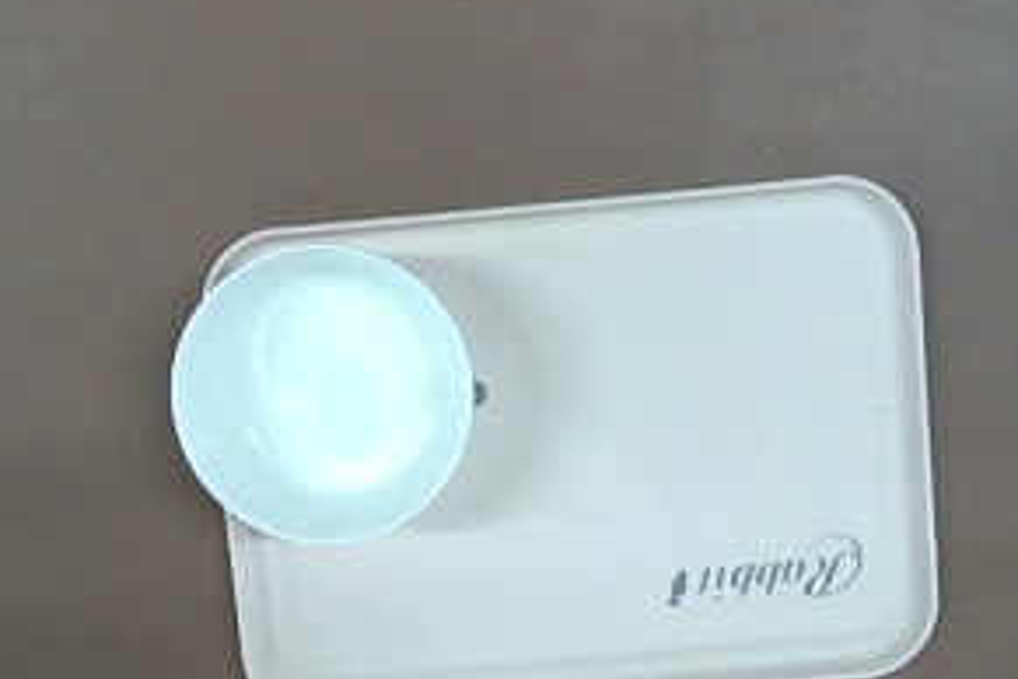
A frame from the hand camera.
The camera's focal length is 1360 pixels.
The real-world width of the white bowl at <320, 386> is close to 119 mm.
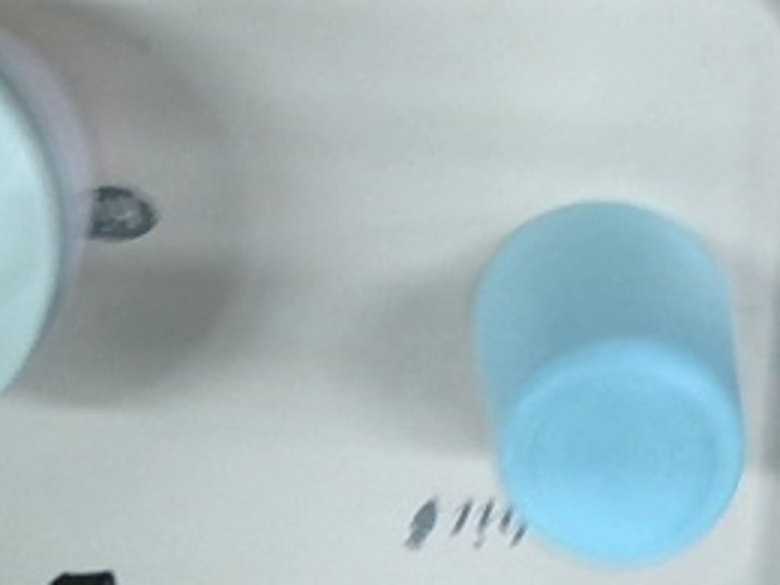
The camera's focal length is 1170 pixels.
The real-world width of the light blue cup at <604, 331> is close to 57 mm.
